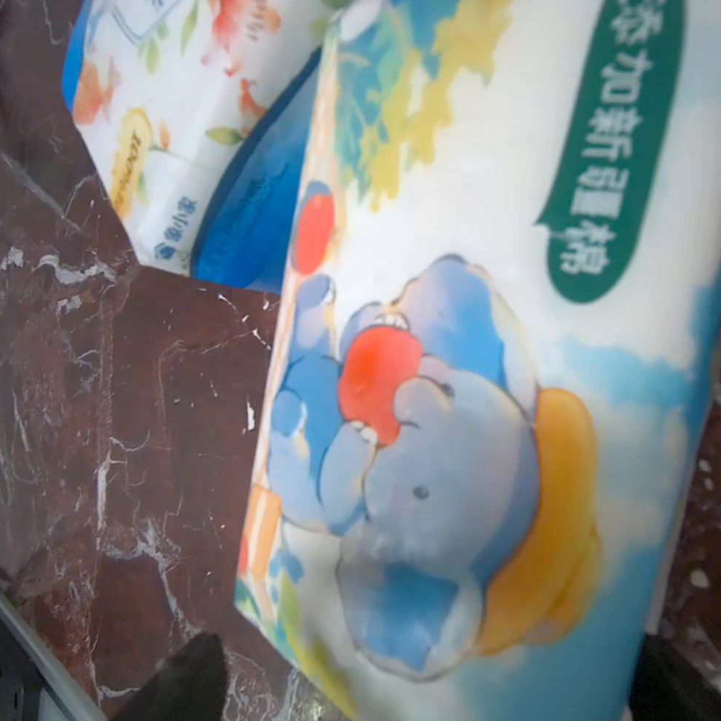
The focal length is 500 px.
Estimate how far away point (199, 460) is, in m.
0.231
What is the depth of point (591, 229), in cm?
7.4
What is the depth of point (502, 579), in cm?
7.9
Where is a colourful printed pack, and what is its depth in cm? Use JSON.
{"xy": [552, 97], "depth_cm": 7.7}
